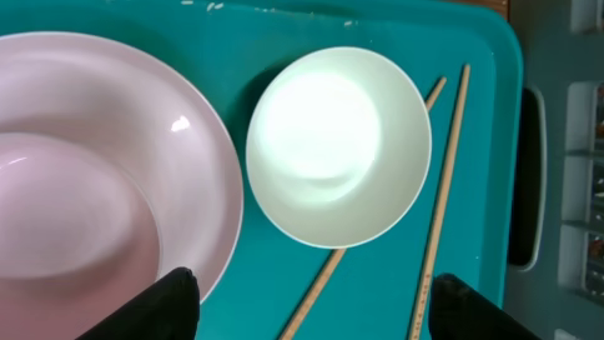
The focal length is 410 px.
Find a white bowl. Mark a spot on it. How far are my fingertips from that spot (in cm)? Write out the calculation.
Where the fingertips would meet: pixel (312, 289), depth ≈ 9.5 cm
White bowl: pixel (337, 145), depth ≈ 28.6 cm
Forward = object depth − fingertip depth = 28.6 − 9.5 = 19.1 cm
Right of the fingertips ≈ 1.6 cm
Down from the fingertips ≈ -3.4 cm
Total distance = √(forward² + right² + down²) = √(19.1² + 1.6² + (-3.4)²) = 19.5 cm
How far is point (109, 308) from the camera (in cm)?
22.8
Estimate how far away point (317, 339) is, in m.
0.304
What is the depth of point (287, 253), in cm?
28.7
